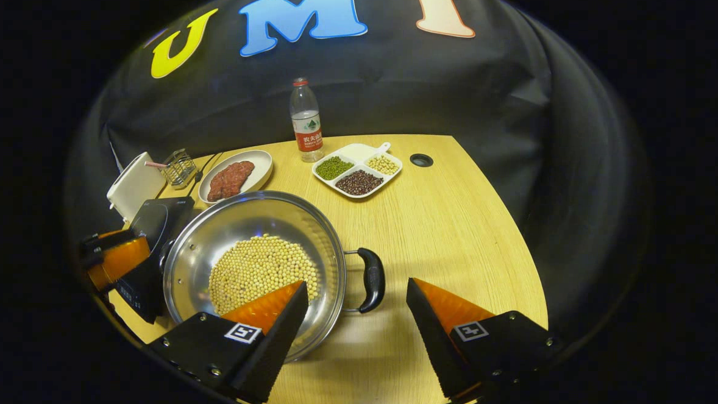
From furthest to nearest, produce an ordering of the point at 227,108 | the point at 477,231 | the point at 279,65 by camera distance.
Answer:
the point at 227,108 → the point at 279,65 → the point at 477,231

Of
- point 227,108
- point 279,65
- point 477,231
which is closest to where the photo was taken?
point 477,231

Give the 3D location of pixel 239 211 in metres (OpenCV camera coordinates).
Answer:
(-0.195, 0.017, 0.276)

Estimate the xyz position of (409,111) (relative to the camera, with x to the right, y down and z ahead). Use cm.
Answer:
(14.3, -29.1, 48.6)

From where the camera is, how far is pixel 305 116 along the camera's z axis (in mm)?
365

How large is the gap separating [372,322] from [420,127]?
55.7cm

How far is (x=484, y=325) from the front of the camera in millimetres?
62

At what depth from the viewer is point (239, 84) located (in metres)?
0.382

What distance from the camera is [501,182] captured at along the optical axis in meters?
0.567

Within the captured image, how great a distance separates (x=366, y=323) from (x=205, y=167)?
659 mm

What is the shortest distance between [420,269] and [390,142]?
0.392m

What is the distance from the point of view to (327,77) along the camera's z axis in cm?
41.0

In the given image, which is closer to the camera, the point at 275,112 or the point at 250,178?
the point at 250,178

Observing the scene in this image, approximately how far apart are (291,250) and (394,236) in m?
0.157

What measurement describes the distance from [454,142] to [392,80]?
0.880ft

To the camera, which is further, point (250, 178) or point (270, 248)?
point (250, 178)

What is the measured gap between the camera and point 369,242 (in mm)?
288

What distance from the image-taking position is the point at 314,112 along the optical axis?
1.210 feet

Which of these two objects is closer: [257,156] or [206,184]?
[206,184]

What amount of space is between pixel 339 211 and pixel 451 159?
0.316 m

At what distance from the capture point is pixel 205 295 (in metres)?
0.197

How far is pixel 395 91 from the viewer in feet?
1.447

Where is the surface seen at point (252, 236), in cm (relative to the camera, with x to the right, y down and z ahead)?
(-17.7, 6.5, 28.5)
